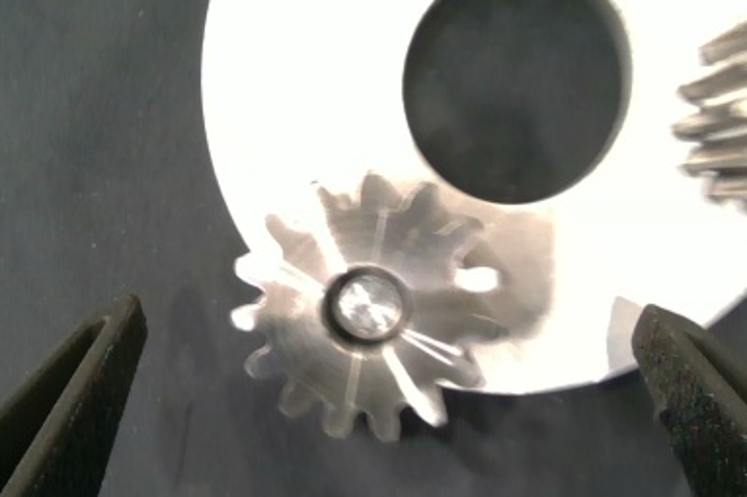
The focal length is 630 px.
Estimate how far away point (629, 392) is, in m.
0.155
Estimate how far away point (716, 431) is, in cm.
9.6
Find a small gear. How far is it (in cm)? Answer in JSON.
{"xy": [369, 318], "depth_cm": 10.9}
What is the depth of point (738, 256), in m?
0.143
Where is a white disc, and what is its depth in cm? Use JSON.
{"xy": [625, 244], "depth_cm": 14.4}
